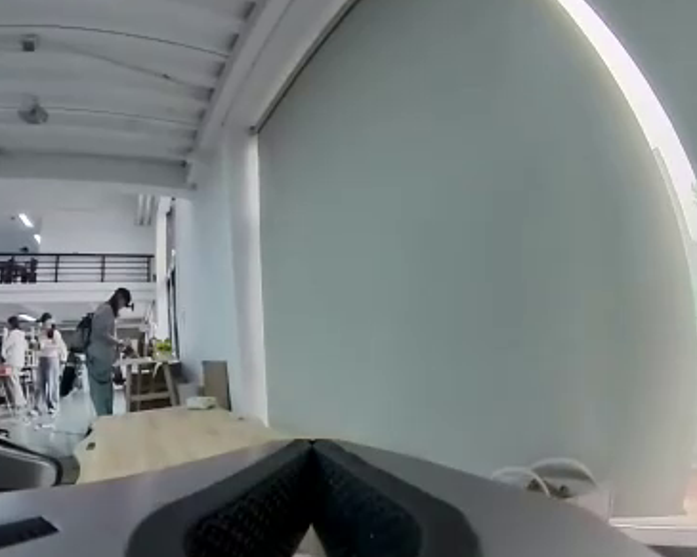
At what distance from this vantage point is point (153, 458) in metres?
0.70

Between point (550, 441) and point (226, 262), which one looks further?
point (226, 262)

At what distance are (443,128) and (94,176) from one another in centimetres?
277.3

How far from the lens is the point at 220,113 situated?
5.990 feet

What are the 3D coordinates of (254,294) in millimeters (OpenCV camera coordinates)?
(-548, 92, 1636)

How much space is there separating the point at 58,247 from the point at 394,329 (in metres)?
4.41

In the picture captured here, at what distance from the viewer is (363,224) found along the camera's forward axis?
3.624ft

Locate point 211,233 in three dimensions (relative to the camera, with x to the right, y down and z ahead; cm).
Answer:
(-101.8, -34.9, 200.8)

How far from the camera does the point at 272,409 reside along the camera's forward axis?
1641mm

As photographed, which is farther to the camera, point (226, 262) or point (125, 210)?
point (125, 210)

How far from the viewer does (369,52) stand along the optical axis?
3.490 ft

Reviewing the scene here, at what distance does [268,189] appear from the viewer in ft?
5.53

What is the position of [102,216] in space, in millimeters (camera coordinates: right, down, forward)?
(-3400, -940, 3191)

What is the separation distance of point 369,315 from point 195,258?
78.28 inches

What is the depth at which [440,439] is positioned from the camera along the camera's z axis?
831 mm

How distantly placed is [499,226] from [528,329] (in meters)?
0.27

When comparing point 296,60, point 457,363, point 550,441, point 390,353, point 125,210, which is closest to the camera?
point 550,441

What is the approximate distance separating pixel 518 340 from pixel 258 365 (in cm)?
132.3

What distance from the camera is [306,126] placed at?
1403 millimetres

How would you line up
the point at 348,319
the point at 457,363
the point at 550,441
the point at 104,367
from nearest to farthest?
1. the point at 550,441
2. the point at 457,363
3. the point at 348,319
4. the point at 104,367

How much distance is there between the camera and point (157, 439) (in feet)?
2.92

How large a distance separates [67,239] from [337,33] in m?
4.09

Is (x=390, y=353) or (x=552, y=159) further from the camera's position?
(x=390, y=353)
